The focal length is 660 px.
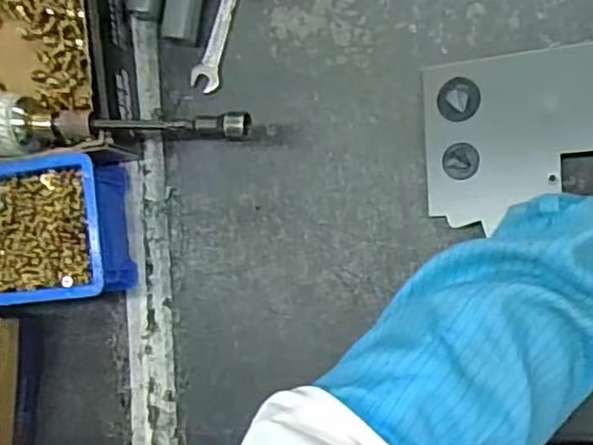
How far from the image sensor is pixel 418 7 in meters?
0.47

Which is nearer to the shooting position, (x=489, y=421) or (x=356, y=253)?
(x=489, y=421)

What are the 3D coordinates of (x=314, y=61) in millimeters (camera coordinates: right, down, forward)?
(14, -114, 481)

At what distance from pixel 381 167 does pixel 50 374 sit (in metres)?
0.29

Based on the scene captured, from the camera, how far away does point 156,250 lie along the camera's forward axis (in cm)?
50.5

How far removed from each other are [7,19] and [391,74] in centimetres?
30.5

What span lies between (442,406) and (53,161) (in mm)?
324

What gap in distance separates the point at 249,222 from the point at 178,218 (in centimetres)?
5.6

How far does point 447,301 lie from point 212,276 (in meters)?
0.23

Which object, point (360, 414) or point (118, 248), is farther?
point (118, 248)

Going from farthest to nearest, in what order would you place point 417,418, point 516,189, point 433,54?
point 433,54 → point 516,189 → point 417,418

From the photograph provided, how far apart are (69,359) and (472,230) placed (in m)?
0.32

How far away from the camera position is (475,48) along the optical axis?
449 mm

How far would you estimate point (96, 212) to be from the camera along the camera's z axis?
1.541ft

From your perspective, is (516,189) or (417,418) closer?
(417,418)

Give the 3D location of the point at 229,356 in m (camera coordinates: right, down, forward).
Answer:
(-0.048, 0.098, 0.480)

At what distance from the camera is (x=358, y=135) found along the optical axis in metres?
0.47

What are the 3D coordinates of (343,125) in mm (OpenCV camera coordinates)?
(34, -68, 474)

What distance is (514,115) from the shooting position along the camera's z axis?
0.42 metres

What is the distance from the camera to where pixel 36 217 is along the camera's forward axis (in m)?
0.49

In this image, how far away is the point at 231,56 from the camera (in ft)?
1.64

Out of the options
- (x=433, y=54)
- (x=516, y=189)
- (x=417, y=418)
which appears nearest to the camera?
(x=417, y=418)

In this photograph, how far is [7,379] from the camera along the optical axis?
19.37 inches
